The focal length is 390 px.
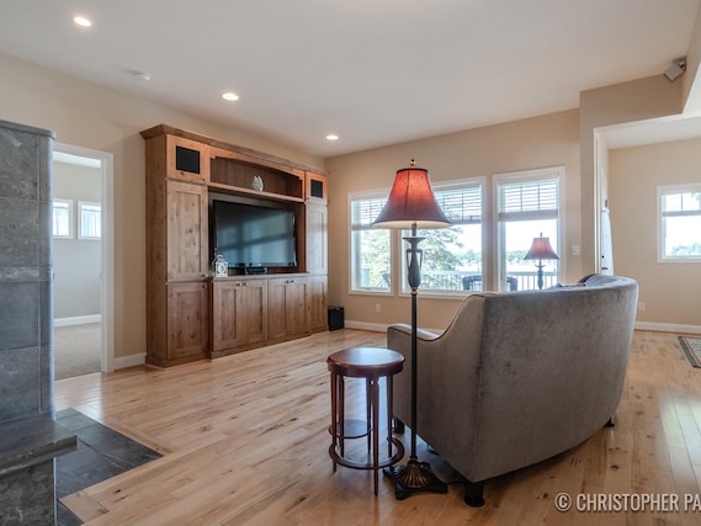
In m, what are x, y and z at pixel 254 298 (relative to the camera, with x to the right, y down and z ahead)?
(-1.16, 0.44, 4.80)

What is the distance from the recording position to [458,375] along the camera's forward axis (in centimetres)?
168

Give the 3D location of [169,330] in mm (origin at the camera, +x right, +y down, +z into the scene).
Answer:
(-1830, 689, 4040)

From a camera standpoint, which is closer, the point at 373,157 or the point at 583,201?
the point at 583,201

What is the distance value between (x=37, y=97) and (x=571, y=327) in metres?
4.49

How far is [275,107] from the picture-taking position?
4.44 metres

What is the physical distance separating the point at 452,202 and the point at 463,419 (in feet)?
13.7

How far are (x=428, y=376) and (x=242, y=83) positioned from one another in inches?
131

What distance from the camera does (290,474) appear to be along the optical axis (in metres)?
1.97

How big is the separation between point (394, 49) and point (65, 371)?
169 inches

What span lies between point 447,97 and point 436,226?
268 cm

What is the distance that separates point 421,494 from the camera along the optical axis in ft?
5.80

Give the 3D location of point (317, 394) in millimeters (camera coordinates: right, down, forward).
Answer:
(-261, 1058, 3144)

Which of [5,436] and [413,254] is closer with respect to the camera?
[5,436]

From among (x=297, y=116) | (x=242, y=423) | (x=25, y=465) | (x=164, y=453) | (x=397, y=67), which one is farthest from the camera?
(x=297, y=116)

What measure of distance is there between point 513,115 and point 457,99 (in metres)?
0.93

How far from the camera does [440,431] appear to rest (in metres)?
1.83

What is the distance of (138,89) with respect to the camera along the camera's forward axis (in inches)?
157

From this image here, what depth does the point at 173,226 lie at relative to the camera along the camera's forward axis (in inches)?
161

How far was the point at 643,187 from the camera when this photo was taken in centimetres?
572

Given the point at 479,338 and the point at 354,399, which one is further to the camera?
the point at 354,399

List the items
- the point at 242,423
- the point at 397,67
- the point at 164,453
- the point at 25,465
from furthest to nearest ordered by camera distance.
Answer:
1. the point at 397,67
2. the point at 242,423
3. the point at 164,453
4. the point at 25,465

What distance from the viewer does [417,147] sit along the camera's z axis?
566 centimetres
